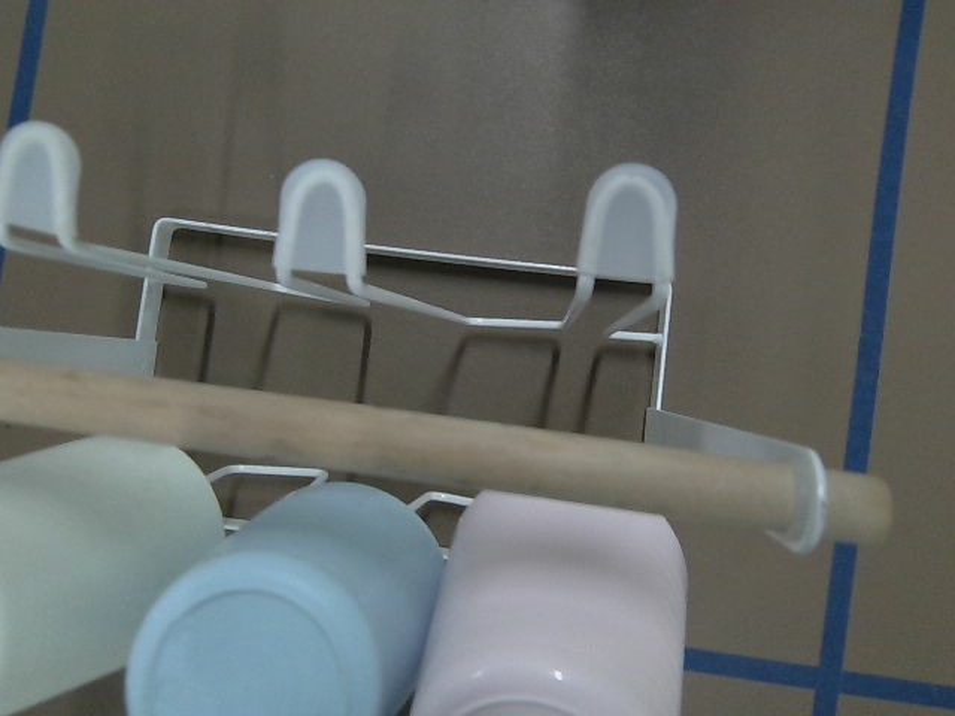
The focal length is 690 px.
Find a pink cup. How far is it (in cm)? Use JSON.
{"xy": [552, 612], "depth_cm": 15.8}
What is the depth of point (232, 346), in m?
0.31
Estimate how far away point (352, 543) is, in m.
0.17
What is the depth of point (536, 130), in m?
0.31
